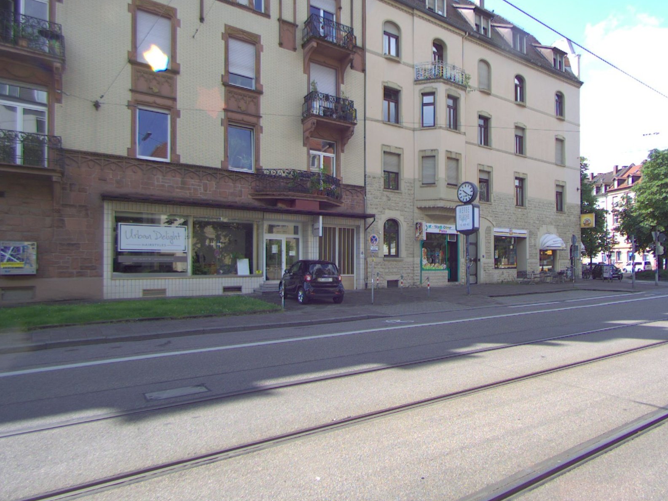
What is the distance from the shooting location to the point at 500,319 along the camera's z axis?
423 inches

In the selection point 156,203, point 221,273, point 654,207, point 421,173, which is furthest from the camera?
point 654,207

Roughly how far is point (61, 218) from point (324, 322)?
10.2 m

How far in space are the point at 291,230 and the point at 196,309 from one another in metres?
10.2

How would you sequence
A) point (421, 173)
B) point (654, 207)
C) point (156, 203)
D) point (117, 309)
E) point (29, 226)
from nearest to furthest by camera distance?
point (117, 309)
point (29, 226)
point (156, 203)
point (421, 173)
point (654, 207)

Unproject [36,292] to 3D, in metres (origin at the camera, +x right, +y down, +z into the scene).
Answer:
(-9.85, 1.33, 14.24)

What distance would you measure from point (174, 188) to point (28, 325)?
8.21 meters

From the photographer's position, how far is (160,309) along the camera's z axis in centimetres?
1117

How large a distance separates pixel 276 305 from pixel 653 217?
45083 mm

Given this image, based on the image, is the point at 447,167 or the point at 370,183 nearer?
the point at 370,183

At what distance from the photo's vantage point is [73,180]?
48.9ft

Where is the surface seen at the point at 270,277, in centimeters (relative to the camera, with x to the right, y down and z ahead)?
(-290, 120, 1916)

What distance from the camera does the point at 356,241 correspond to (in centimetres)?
2115

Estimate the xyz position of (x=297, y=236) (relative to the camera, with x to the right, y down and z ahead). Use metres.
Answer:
(-1.73, -0.67, 20.02)

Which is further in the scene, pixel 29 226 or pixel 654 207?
pixel 654 207

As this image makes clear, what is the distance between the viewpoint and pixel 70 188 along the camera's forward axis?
14.8m

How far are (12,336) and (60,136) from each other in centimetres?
876

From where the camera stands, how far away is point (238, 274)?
701 inches

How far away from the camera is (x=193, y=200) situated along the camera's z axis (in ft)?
52.3

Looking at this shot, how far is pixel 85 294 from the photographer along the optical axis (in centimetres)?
1496

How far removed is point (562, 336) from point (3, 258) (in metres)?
16.0

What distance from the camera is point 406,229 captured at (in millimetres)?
22820

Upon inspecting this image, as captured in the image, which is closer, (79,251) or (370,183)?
(79,251)
